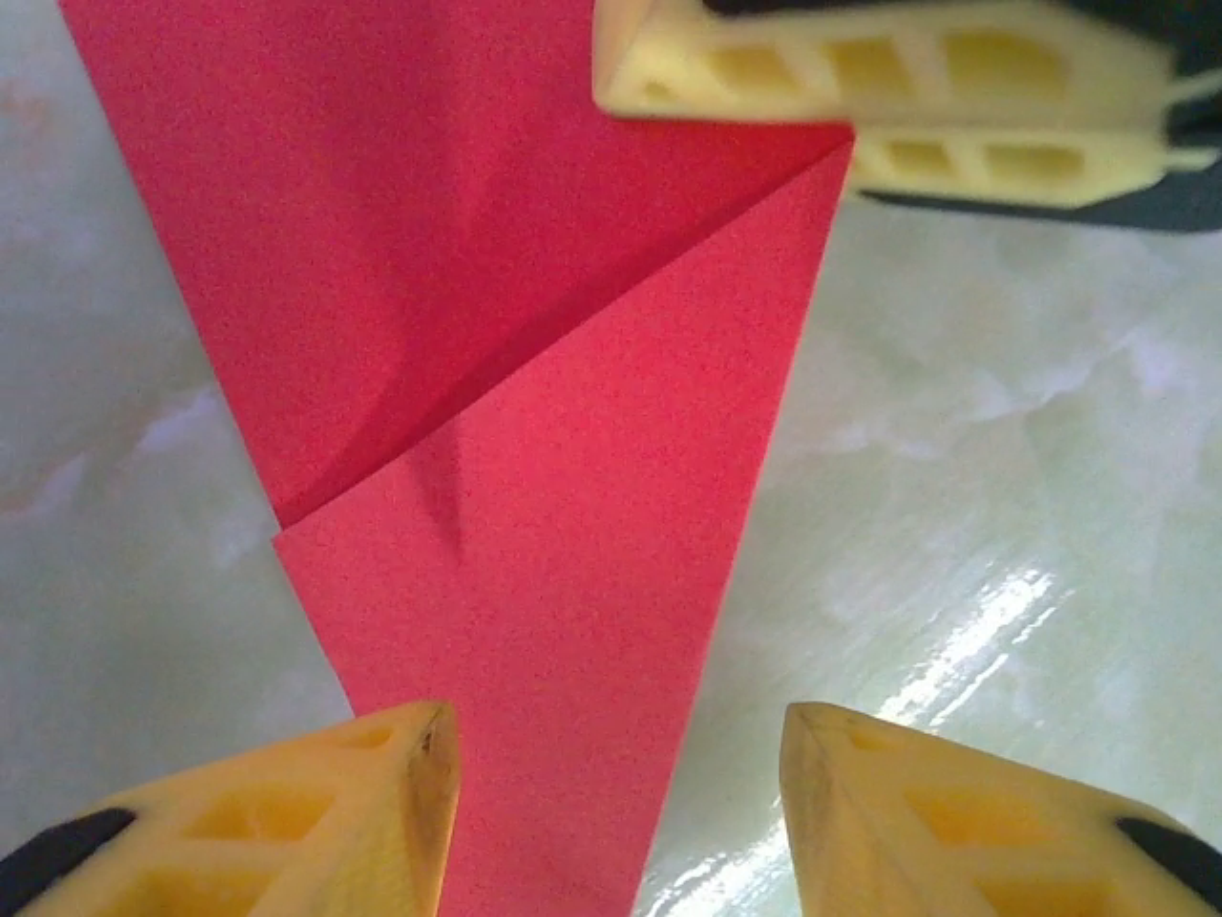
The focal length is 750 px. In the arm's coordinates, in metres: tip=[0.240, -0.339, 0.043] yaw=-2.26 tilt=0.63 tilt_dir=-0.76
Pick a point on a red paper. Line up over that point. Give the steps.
Red paper: pixel (527, 572)
Spot straight below the gripper: (611, 660)
Offset right in the image ≈ -0.014 m
Offset up in the image ≈ 0.013 m
Image right, in the arm's axes = (cos(yaw), sin(yaw)) = (cos(-2.26), sin(-2.26)) = (-0.636, -0.772)
Image up, in the arm's axes = (-sin(yaw), cos(yaw)) = (0.772, -0.636)
Move = offset right × image right + offset up × image up = -0.014 × (-0.636, -0.772) + 0.013 × (0.772, -0.636) = (0.019, 0.003) m
Target = tip + move = (0.240, -0.339) + (0.019, 0.003) = (0.259, -0.336) m
Distance to move = √(0.019² + 0.003²) = 0.019 m
Lined up to begin with (within 0.02 m)? 0.019 < 0.02, so yes
